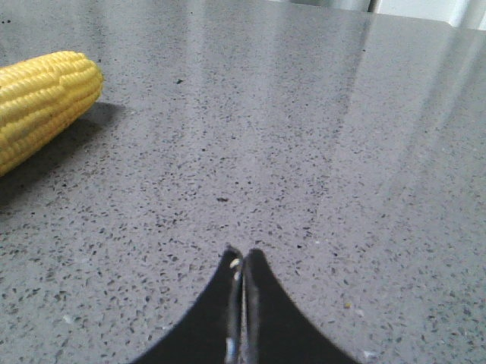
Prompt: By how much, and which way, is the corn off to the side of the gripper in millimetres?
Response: Left by 107 mm.

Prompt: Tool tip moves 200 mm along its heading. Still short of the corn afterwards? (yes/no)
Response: No.

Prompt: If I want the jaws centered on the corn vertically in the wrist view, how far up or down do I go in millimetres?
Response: Up by 42 mm.

